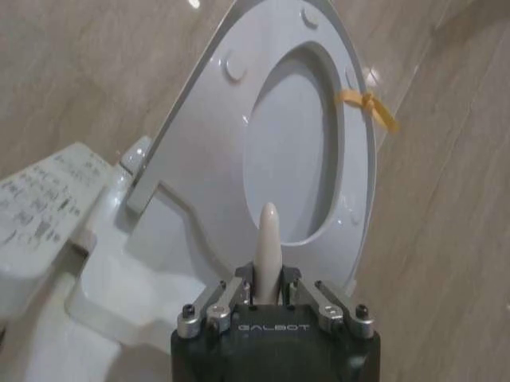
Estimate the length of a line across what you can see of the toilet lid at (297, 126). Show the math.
Physical span ≈ 46.2 cm
Edge pixels: (223, 261), (347, 38)
Apparent span = √((347 - 223)² + (261 - 38)²) = 255 px
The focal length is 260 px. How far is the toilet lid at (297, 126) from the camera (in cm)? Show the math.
Distance from the camera = focal length × physical span / apparent span = 260 × 46.2 / 255 = 47.1 cm
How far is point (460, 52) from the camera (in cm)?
89.3
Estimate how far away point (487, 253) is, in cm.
58.0
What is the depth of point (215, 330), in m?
0.106
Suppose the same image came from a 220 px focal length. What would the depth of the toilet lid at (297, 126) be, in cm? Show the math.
Distance from the camera = focal length × physical span / apparent span = 220 × 46.2 / 255 = 39.9 cm
